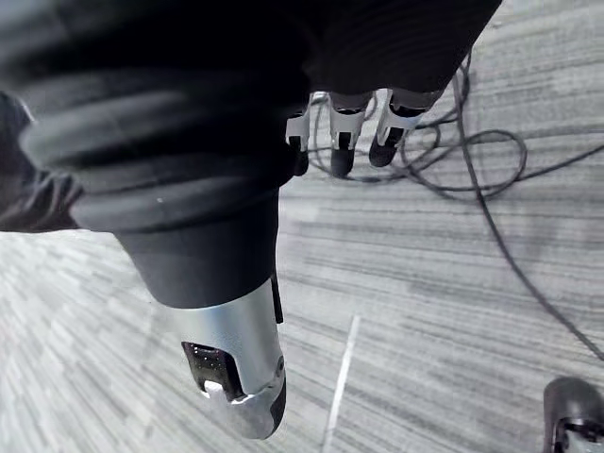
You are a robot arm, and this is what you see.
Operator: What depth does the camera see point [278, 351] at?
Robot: 8.1 centimeters.
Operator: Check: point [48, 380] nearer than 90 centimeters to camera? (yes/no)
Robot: No.
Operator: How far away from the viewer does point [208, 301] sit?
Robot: 6.0 centimeters.
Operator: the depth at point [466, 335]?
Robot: 40.2 centimeters.
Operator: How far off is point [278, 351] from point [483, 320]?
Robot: 42.1 centimeters.
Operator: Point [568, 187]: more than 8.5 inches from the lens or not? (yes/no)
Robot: Yes.
